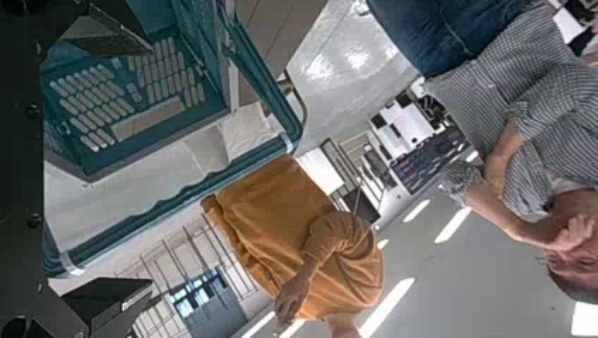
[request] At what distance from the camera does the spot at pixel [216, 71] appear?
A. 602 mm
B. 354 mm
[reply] B
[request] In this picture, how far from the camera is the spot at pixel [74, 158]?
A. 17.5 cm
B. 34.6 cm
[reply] B
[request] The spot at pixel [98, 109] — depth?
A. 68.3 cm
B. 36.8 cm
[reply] B
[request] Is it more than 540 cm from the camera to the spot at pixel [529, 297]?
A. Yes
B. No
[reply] B
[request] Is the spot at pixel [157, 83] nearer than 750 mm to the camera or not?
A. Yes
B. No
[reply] A
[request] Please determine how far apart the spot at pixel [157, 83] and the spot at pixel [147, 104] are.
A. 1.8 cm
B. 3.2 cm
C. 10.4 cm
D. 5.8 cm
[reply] B
